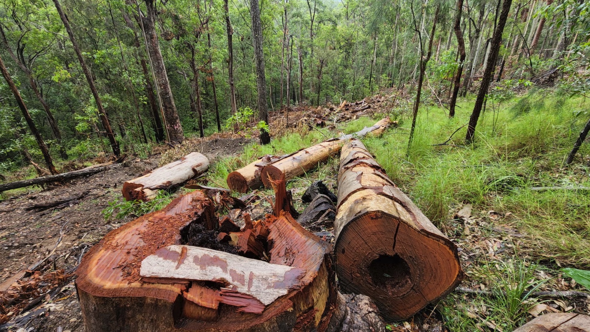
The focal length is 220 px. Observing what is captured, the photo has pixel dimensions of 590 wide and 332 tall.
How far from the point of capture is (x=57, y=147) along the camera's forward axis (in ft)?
43.1

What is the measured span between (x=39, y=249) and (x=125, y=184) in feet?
4.13

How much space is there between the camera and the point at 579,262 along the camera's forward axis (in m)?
1.63

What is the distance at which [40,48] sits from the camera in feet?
42.7

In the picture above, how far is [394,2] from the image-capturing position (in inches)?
455

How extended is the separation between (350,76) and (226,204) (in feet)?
76.7

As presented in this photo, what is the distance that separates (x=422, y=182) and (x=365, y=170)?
89 cm

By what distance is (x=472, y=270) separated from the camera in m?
1.79

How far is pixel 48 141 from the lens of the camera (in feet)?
27.7

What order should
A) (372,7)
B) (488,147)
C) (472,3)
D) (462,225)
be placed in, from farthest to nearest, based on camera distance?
(372,7), (472,3), (488,147), (462,225)

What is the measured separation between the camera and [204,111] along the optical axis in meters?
22.0

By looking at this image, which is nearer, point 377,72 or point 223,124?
point 223,124

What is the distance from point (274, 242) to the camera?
146 cm

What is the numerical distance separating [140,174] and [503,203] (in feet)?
24.4

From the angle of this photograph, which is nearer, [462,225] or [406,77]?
[462,225]

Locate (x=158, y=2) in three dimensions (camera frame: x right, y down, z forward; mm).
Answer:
(-6533, -7800, 10273)

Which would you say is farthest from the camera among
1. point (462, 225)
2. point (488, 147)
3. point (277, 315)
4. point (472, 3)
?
point (472, 3)

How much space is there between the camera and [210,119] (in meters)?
21.5

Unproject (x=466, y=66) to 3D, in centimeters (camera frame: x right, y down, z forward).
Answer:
(850, -491, 1069)

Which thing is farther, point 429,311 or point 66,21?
point 66,21

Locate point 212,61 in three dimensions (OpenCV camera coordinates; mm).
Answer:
(-4932, -6256, 12891)

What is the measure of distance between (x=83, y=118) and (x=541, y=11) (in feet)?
44.7

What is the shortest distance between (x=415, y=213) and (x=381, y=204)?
1.10 ft
